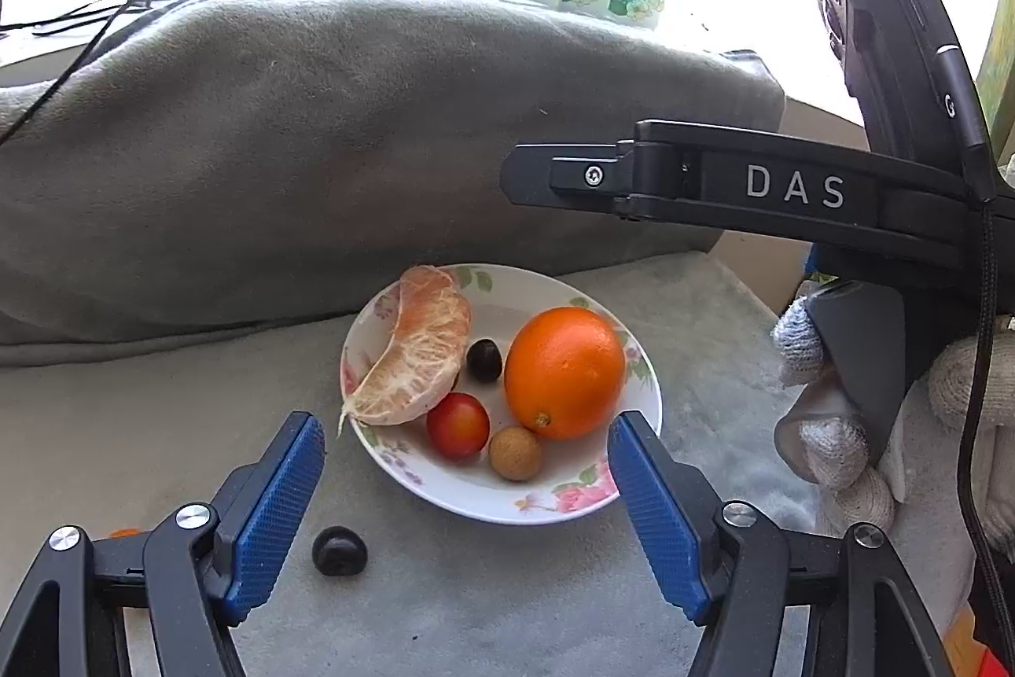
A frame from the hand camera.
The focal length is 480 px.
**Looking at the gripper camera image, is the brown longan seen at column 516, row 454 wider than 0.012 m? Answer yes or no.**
Yes.

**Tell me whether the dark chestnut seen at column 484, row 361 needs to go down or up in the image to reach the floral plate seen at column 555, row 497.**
Down.

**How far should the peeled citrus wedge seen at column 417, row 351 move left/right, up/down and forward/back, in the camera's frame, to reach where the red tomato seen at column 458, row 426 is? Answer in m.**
0.020 m to the right, then 0.036 m down, then 0.002 m back.

